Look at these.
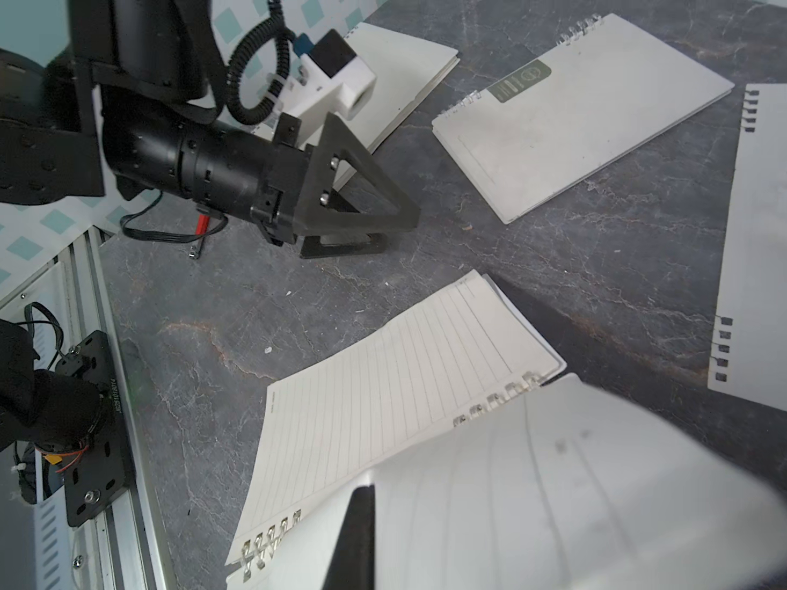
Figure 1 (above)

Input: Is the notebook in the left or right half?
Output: right
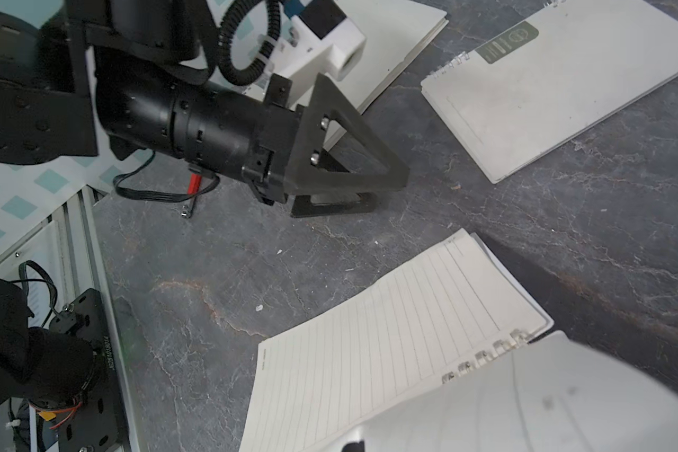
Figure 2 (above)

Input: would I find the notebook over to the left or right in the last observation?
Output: right
